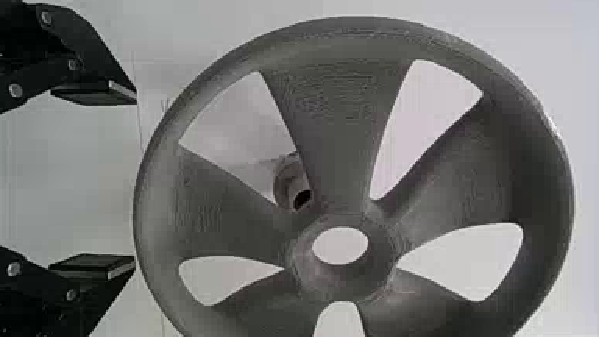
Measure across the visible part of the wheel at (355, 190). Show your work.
Actual span ≈ 27.0 cm
Edges: (136, 190), (571, 190)
Span in pixels = 571 − 136 = 435 px
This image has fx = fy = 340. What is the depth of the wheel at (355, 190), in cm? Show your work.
Distance = focal length × actual span ÷ span in pixels = 340 × 27.0 ÷ 435 = 21.1 cm
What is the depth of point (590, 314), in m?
0.527
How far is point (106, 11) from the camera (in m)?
0.374
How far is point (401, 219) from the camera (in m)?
0.229
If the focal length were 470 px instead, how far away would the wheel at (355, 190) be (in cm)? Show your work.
Distance = focal length × actual span ÷ span in pixels = 470 × 27.0 ÷ 435 = 29.2 cm
